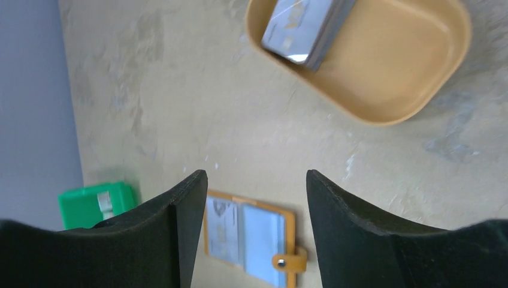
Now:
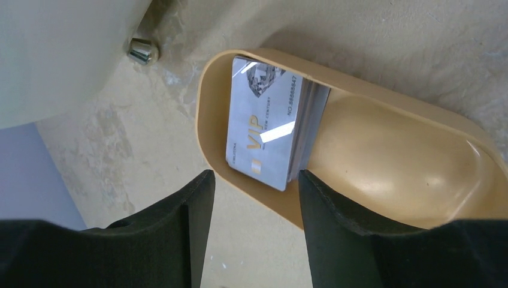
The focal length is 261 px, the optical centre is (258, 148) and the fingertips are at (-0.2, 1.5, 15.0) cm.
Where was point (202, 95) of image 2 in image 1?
out of view
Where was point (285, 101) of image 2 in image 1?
out of view
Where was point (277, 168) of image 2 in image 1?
[305, 43]
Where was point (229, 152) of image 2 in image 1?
[267, 33]
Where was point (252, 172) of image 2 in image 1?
[282, 49]
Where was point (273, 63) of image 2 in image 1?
out of view
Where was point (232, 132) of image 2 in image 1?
[275, 15]
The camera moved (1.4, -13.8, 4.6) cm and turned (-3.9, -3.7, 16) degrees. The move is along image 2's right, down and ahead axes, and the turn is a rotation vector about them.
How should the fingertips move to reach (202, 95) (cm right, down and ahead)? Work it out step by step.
Same point in image 1: out of view, so can't triangulate
Depth by eye ≈ 19.1 cm
Right of the camera = (x - centre x) × depth / focal length = (202 - 258) × 19.1 / 261 = -4.1 cm
Down from the camera = (y - centre y) × depth / focal length = (95 - 148) × 19.1 / 261 = -3.9 cm
Offset = (right, down, depth) - fingertips = (-4.1, -3.9, 19.1) - (-0.2, 1.5, 15.0) = (-3.9, -5.4, 4.1) cm
If I closed now, would that point be between the fingertips? no
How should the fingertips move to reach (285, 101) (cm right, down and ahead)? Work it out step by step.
Same point in image 1: out of view, so can't triangulate
Depth by eye ≈ 16.3 cm
Right of the camera = (x - centre x) × depth / focal length = (285 - 258) × 16.3 / 261 = 1.7 cm
Down from the camera = (y - centre y) × depth / focal length = (101 - 148) × 16.3 / 261 = -2.9 cm
Offset = (right, down, depth) - fingertips = (1.7, -2.9, 16.3) - (-0.2, 1.5, 15.0) = (1.9, -4.4, 1.3) cm
If I closed now, would that point be between the fingertips? no
